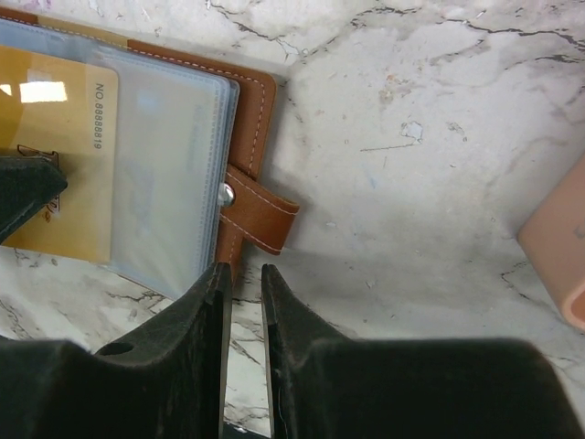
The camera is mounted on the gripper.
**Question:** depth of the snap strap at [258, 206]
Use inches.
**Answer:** The camera is 5.7 in from the snap strap at [258, 206].

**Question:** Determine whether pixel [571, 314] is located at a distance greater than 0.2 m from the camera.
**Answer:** No

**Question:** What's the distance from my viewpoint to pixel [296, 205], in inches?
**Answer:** The depth is 5.7 in.

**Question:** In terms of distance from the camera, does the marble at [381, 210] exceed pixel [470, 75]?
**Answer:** Yes

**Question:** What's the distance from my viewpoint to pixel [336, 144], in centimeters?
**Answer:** Approximately 14.1 cm.

